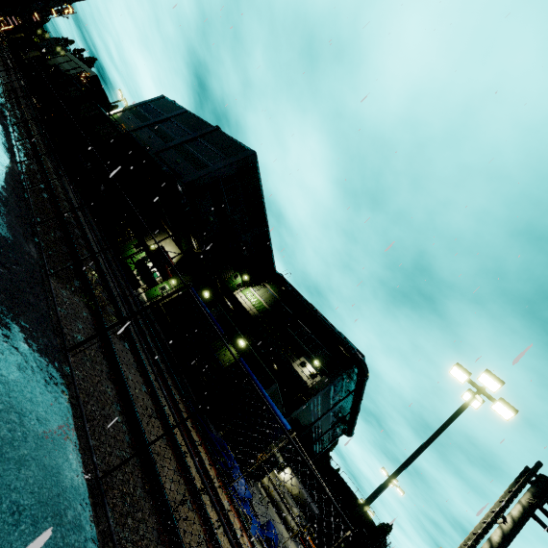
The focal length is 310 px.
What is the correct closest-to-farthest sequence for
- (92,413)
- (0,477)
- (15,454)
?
1. (0,477)
2. (15,454)
3. (92,413)

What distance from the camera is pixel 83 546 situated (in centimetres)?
283

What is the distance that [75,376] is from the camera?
458 centimetres

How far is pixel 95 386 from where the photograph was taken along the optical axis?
4.90m

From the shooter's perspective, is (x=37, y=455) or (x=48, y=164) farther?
(x=48, y=164)

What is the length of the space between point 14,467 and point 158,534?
2.21m

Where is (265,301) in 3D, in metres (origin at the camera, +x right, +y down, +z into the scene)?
(-0.96, 3.43, 37.74)

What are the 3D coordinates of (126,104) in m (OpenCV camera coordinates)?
(-19.75, -22.70, 42.05)

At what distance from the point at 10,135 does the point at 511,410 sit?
2061 cm

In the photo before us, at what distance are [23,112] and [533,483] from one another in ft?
89.8

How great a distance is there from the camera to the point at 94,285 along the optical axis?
924 cm

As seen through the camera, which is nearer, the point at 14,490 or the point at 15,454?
the point at 14,490

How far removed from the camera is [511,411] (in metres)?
10.9

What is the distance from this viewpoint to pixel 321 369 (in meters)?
30.8

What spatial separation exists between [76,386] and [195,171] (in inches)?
1054

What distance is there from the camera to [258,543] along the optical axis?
36.4ft

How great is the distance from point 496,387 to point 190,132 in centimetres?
3535

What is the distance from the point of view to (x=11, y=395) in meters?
3.15

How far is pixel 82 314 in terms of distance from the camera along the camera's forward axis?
245 inches

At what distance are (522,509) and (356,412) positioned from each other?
29.5 metres

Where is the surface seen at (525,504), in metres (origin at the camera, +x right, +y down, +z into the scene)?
(7.97, 7.30, 9.49)

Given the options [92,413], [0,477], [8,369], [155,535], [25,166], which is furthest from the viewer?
[25,166]

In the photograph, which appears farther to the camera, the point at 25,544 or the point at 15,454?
the point at 15,454
